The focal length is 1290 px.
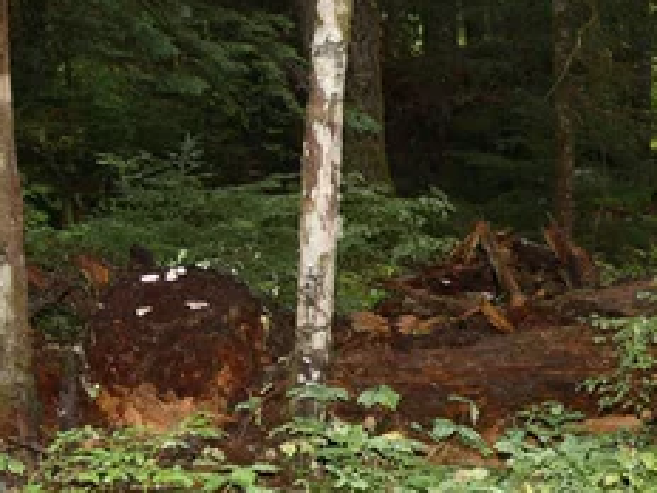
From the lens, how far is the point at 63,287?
8353 mm

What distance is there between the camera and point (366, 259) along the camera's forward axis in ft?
34.4

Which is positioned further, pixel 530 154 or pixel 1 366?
pixel 530 154

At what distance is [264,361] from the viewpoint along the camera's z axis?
7158 millimetres

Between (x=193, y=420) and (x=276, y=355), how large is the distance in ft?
7.73

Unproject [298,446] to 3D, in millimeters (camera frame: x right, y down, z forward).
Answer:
(-118, 795, 5088)

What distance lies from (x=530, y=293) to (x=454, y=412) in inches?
127

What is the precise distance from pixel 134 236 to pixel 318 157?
2748 mm

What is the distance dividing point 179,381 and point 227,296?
61 cm

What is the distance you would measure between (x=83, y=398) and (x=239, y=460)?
127 centimetres

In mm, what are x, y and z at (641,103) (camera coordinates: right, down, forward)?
(4153, -1890, 17020)

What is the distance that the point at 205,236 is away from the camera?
8926 millimetres

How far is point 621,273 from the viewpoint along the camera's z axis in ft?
36.2

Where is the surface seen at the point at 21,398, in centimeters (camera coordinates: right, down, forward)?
(-143, 71, 606)

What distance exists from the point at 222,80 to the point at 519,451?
7.35m

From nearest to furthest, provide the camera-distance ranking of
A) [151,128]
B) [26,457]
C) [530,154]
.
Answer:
[26,457], [151,128], [530,154]

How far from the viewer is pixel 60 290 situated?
27.3ft

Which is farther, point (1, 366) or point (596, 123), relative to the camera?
point (596, 123)

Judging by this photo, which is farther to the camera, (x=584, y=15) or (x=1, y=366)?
(x=584, y=15)

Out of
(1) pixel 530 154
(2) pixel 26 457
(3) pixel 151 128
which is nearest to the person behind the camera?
(2) pixel 26 457

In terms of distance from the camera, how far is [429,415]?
22.3ft

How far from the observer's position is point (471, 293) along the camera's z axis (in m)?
9.84

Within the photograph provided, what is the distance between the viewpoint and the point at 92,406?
22.3ft
